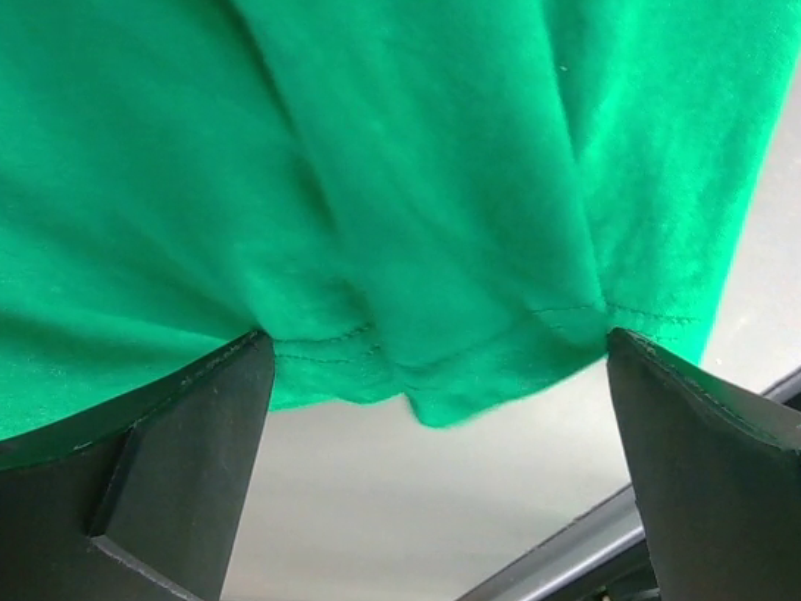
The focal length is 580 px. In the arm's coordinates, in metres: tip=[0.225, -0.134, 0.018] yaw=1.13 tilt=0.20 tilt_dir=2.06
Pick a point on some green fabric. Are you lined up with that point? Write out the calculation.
Green fabric: at (429, 149)
Going straight down, the gripper lands at: (437, 334)
Error right in the image ≈ 0.000 m
Error up in the image ≈ 0.052 m
Image right, in the arm's axes = (cos(yaw), sin(yaw)) = (cos(1.13), sin(1.13)) = (0.427, 0.904)
Image up, in the arm's axes = (-sin(yaw), cos(yaw)) = (-0.904, 0.427)
Move = error right × image right + error up × image up = 0.000 × (0.427, 0.904) + 0.052 × (-0.904, 0.427) = (-0.047, 0.022) m
New position = tip + move = (0.225, -0.134) + (-0.047, 0.022) = (0.178, -0.112) m
Length of the move = √((-0.047)² + 0.022²) = 0.052 m
Lined up (within 0.02 m)? 0.052 ≥ 0.02, so no
